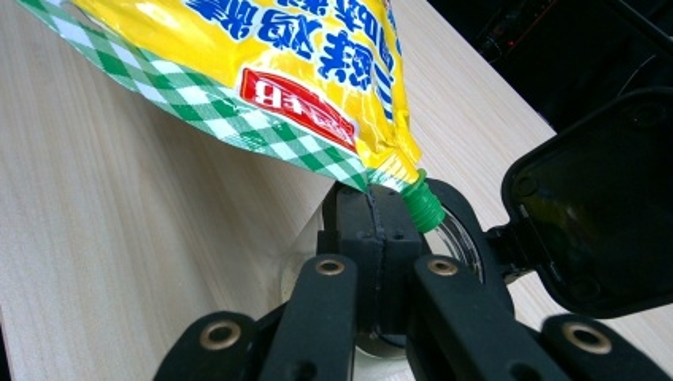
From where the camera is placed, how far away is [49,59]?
21.3 cm

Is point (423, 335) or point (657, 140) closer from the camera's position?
point (423, 335)

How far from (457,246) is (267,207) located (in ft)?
0.39

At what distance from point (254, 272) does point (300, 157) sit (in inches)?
4.56

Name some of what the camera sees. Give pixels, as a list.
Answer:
- small clear jar (464,230)

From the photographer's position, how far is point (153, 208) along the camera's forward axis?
186 mm

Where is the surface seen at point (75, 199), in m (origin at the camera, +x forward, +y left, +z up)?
(0.172, 0.131, -0.005)

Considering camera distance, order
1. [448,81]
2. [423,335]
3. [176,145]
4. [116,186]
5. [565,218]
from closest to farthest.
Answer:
[423,335] → [565,218] → [116,186] → [176,145] → [448,81]

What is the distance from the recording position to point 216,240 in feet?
0.63

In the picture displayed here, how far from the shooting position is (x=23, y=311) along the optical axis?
0.14 meters

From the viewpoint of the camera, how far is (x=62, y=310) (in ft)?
0.47

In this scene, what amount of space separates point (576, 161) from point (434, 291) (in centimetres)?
10.5

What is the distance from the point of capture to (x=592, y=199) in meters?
0.13

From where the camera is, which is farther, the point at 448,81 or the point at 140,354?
the point at 448,81

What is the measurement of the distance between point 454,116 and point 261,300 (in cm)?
30.9

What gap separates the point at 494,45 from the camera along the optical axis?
68.94 inches

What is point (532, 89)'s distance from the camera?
1663 millimetres

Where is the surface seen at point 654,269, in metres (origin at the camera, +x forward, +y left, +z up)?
(0.116, -0.108, -0.027)
